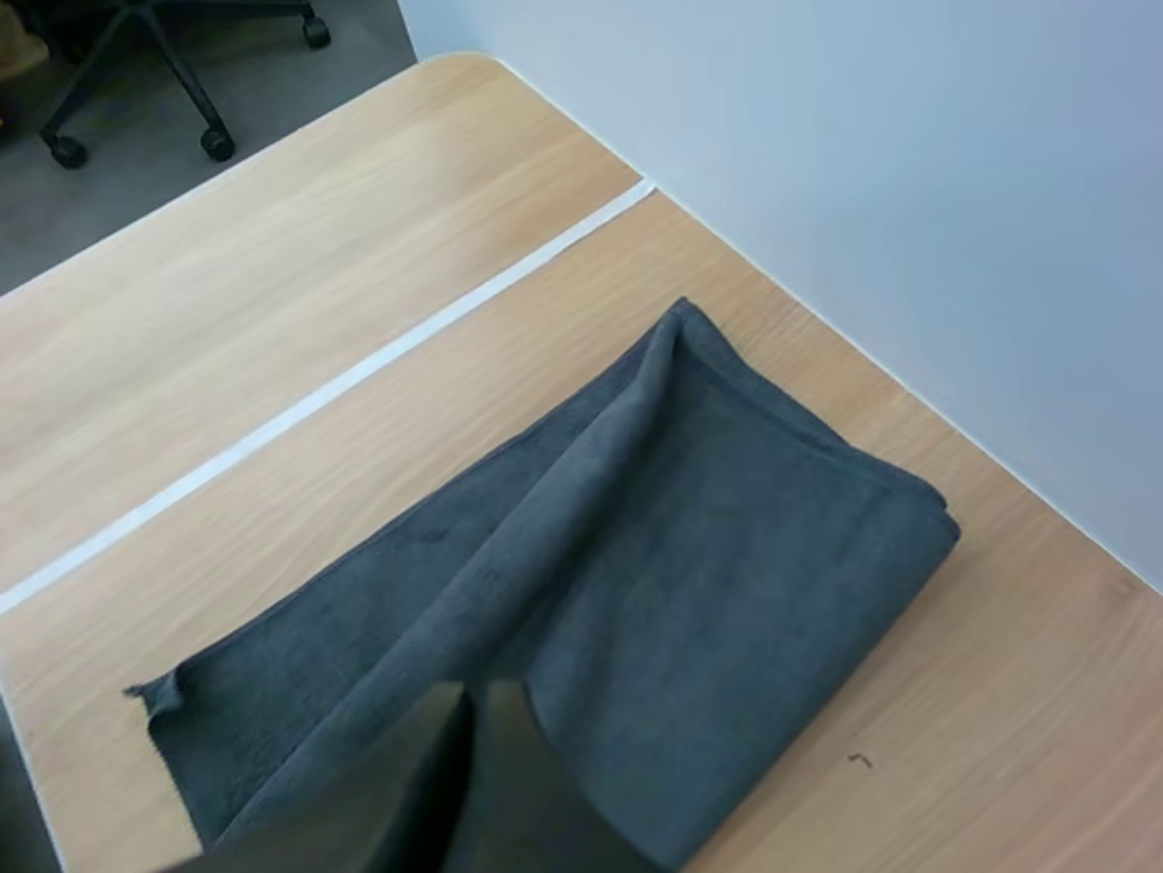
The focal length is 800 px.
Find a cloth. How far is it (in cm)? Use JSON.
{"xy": [675, 555], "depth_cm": 37.6}
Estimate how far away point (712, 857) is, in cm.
32.3
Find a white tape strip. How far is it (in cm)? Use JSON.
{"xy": [547, 253], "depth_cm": 48.9}
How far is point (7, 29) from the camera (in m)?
1.657
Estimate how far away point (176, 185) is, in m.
1.612
